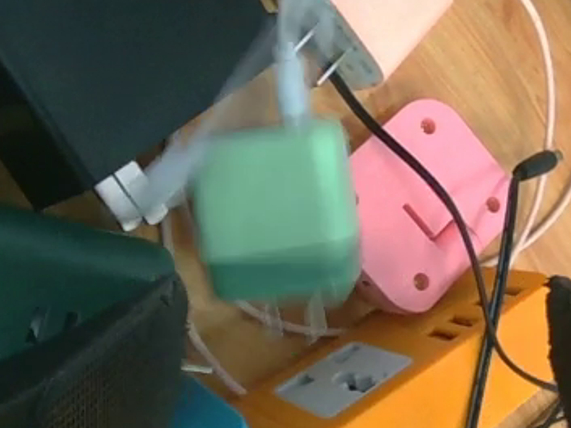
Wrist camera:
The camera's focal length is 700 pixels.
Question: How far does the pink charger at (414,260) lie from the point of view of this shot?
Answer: approx. 22.9 centimeters

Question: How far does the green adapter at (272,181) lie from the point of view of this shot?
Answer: approx. 18.4 centimeters

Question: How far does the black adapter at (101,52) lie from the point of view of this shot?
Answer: approx. 15.3 centimeters

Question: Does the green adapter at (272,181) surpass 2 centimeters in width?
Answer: yes

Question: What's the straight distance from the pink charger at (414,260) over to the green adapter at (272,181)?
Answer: approx. 6.5 centimeters

